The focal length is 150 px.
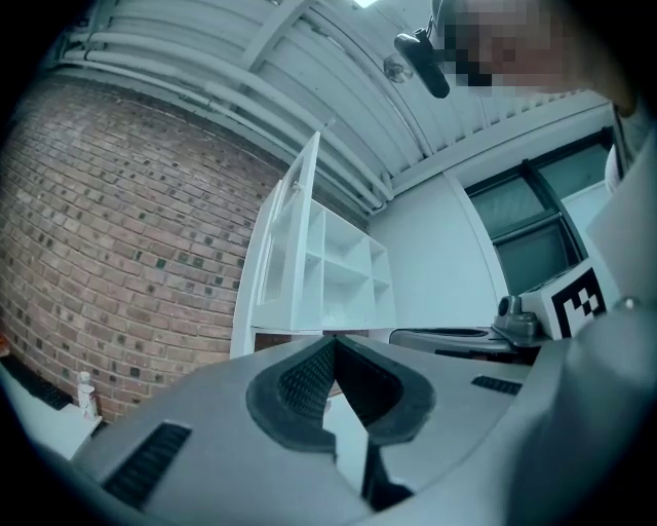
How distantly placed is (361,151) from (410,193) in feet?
2.337

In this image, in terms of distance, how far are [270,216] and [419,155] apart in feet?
5.751

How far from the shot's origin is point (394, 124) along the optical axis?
1112 mm

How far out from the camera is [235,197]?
0.785 meters

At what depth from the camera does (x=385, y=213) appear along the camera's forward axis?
1768 mm

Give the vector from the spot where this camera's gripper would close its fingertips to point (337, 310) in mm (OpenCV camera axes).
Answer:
(31, 275, 878)

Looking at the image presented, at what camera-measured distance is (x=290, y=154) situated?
1.131m

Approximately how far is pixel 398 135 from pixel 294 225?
1.633 metres

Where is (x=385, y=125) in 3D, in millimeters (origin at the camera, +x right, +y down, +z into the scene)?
(508, -1268, 1133)

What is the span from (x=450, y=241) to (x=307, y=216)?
1.356 m

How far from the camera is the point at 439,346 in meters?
0.091

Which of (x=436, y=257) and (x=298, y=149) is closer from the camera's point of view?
(x=298, y=149)

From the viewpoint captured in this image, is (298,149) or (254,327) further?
(298,149)

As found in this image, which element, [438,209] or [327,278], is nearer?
[327,278]

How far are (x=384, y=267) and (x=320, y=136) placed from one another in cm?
112.3

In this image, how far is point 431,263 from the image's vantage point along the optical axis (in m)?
1.212

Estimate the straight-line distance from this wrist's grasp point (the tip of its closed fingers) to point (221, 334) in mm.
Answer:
720

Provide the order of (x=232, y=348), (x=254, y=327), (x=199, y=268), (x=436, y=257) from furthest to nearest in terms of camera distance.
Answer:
(x=436, y=257) > (x=199, y=268) > (x=232, y=348) > (x=254, y=327)

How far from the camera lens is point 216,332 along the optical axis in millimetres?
548

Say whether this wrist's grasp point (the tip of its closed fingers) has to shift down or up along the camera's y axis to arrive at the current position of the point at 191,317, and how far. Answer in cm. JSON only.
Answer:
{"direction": "down", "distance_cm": 18.4}

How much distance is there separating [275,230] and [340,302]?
0.706 metres

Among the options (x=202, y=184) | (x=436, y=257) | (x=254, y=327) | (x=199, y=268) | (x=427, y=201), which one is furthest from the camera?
(x=427, y=201)

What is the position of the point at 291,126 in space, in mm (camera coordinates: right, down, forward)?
(-287, -959, 882)

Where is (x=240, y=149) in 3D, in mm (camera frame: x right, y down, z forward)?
(-656, -809, 884)

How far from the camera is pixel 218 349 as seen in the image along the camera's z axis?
528mm

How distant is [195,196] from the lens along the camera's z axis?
2.020 feet

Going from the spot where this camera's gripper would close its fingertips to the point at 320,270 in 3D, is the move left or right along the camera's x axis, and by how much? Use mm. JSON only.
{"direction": "left", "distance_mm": 54}
